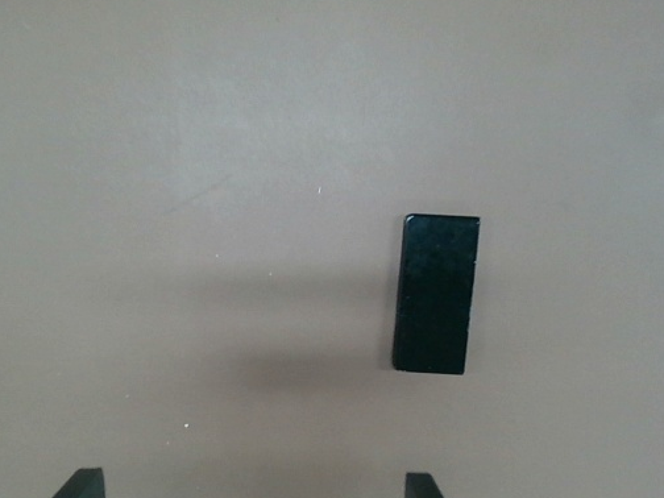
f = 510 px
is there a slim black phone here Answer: yes
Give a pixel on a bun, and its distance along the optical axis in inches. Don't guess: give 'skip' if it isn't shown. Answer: skip
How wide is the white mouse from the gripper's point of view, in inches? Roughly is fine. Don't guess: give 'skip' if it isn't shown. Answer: skip
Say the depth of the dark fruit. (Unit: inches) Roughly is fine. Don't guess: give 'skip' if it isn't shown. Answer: skip
